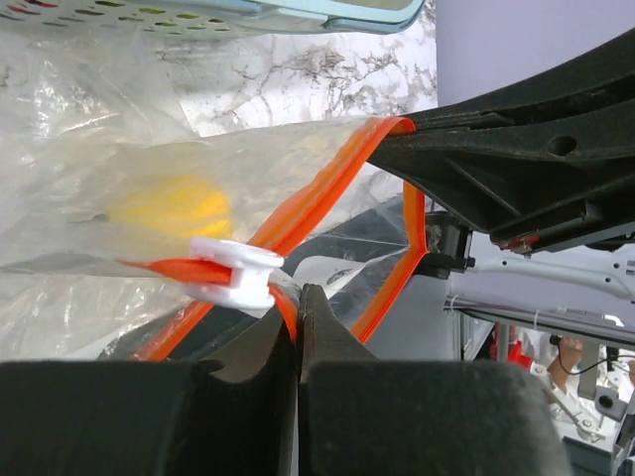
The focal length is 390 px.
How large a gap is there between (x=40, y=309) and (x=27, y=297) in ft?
0.039

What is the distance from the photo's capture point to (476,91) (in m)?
0.711

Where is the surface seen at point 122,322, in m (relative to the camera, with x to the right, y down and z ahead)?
(-0.157, 0.063, 0.305)

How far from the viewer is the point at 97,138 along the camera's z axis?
27.7 cm

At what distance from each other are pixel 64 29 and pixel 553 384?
160.8 centimetres

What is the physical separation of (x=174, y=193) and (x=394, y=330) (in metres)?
0.517

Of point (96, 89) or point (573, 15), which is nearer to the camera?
point (96, 89)

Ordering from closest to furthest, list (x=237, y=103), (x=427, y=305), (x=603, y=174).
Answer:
(x=603, y=174), (x=237, y=103), (x=427, y=305)

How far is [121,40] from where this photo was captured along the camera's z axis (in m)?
0.282

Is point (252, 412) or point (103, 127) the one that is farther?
point (103, 127)

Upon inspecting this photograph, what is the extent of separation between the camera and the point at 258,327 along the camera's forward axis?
9.7 centimetres

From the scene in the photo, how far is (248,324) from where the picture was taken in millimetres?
414

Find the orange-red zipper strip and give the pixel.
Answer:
(326, 194)

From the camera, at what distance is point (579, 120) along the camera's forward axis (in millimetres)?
141

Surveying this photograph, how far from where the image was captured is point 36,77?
0.808 ft

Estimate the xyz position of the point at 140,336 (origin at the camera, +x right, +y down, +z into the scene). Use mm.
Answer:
(-147, 76, 313)

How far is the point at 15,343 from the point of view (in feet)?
0.829

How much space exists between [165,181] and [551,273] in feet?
1.427
